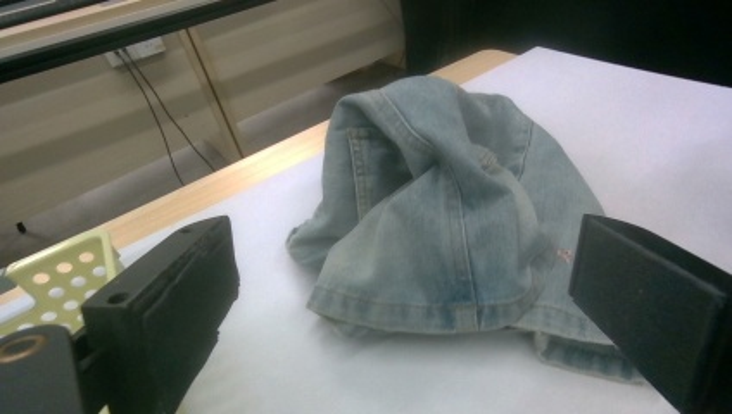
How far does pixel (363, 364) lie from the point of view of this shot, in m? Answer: The camera is 0.25 meters from pixel (363, 364).
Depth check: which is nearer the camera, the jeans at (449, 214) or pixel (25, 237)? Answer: That would be the jeans at (449, 214).
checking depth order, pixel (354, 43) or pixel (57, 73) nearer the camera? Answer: Pixel (57, 73) is nearer.
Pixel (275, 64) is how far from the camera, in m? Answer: 1.50 meters or so.
